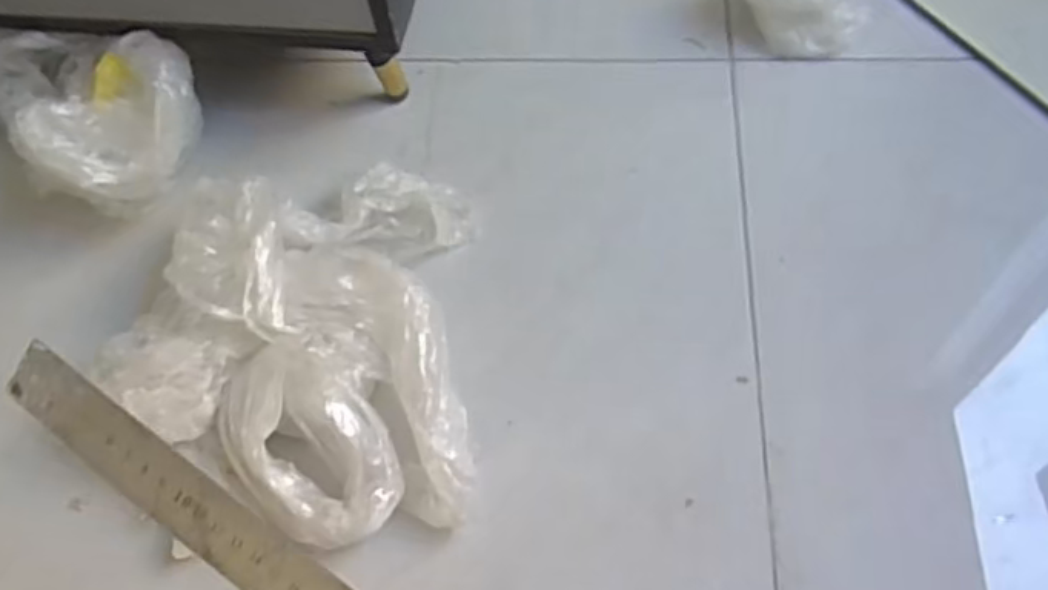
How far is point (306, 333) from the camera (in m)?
0.591
